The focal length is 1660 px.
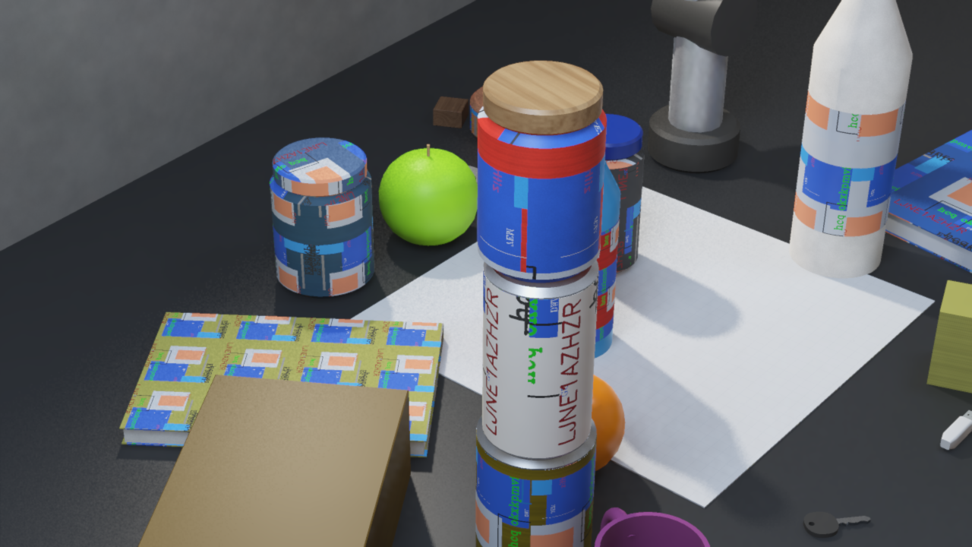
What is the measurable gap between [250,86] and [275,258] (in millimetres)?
296

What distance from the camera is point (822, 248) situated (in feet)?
4.451

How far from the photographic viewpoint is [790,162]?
5.039ft

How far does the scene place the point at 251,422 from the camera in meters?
1.080

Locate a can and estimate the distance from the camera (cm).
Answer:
[534,497], 100.1 cm

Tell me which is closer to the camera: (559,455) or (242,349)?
(559,455)

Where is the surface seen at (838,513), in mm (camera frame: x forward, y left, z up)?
(1119, -237, -161)

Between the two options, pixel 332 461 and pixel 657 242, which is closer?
pixel 332 461

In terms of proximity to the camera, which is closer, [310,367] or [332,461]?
[332,461]

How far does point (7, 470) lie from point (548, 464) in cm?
40.3

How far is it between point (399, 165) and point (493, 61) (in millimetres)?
371

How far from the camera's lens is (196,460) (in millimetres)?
1046

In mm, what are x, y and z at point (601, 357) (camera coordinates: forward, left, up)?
(1269, -88, -64)

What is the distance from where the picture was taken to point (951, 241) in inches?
54.39

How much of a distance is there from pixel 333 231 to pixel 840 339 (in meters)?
0.403

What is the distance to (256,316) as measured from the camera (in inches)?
50.69

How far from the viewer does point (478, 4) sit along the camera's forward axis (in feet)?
6.039

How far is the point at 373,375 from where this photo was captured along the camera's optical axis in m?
1.222
